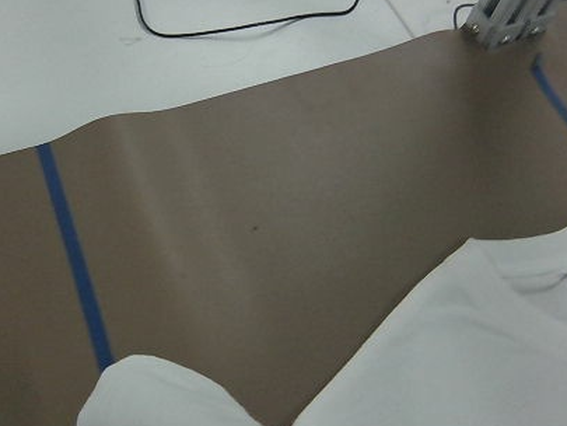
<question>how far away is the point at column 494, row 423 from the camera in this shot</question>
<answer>40.9 centimetres.</answer>
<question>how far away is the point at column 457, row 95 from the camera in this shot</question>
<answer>53.6 centimetres.</answer>
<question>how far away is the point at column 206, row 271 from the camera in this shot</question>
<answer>42.7 centimetres.</answer>
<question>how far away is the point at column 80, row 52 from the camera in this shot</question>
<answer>63.5 centimetres.</answer>
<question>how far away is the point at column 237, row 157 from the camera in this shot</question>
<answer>47.5 centimetres.</answer>
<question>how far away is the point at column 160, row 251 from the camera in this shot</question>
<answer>42.8 centimetres.</answer>
